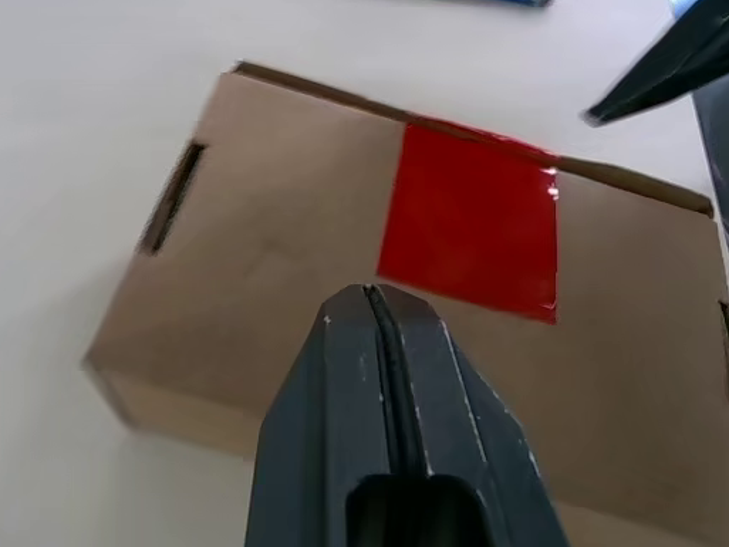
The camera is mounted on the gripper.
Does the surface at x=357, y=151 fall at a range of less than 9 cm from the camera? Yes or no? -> no
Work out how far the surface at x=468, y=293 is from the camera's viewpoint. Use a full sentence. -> From where the picture was taken, the surface at x=468, y=293 is about 12.0 cm away.
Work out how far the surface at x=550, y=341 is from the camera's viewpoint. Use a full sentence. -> The z-distance from the camera to the surface at x=550, y=341 is 11.7 cm.
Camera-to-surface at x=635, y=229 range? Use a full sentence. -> Judging by eye, the surface at x=635, y=229 is 13.8 cm from the camera.
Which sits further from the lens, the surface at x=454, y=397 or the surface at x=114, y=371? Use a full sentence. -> Between the surface at x=114, y=371 and the surface at x=454, y=397, the one lying at greater depth is the surface at x=114, y=371.
